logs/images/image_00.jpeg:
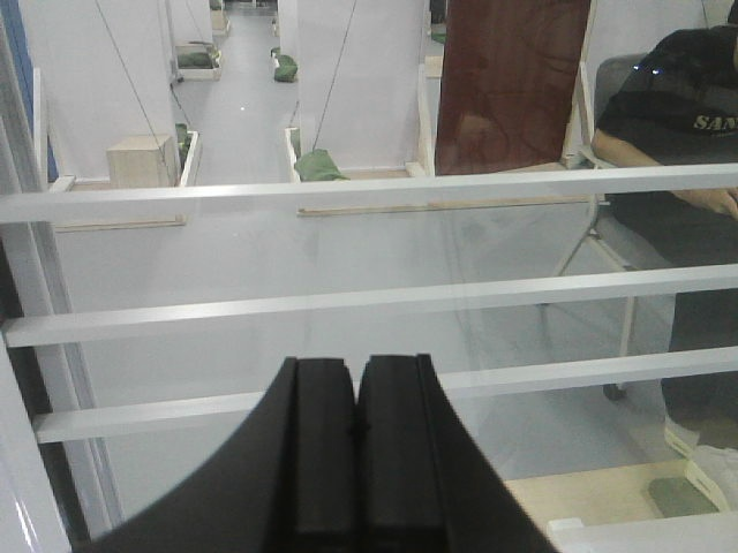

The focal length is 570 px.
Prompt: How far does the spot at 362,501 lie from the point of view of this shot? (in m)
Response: 0.078 m

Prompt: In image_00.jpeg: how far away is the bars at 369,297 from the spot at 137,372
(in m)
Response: 0.169 m

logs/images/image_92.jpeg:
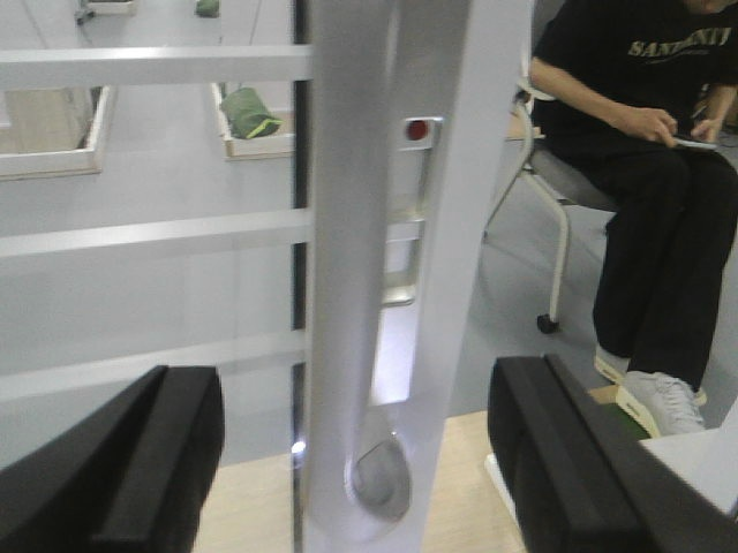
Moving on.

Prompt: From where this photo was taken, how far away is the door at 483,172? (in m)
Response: 0.274 m

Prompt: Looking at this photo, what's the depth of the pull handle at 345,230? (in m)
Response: 0.253 m

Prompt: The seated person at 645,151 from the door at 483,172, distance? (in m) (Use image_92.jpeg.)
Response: 1.178 m

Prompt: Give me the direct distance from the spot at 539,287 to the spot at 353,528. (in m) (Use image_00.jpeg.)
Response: 0.308 m

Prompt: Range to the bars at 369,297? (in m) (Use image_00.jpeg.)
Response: 0.371 m

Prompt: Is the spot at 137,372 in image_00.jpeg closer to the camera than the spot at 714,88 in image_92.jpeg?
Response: yes

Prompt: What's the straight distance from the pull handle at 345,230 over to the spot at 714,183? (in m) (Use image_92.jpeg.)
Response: 1.260 m

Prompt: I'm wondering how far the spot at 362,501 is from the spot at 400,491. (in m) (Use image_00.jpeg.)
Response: 0.005 m

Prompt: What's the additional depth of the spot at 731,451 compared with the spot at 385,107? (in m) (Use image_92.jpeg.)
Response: 0.318 m

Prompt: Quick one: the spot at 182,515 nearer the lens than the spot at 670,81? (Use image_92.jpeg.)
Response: yes

